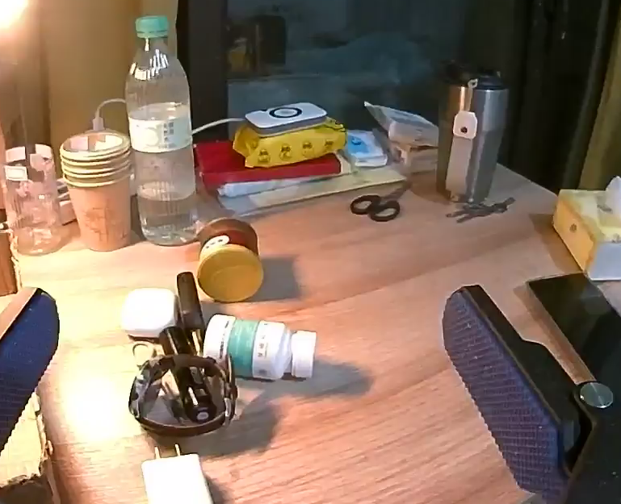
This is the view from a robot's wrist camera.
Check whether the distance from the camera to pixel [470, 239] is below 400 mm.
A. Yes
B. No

B.

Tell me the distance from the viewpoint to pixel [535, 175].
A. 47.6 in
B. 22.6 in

A.

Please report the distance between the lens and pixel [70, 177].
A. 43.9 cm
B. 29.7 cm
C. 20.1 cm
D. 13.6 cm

A.

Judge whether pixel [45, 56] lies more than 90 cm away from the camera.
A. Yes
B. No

B.

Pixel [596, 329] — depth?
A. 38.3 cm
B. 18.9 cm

A.

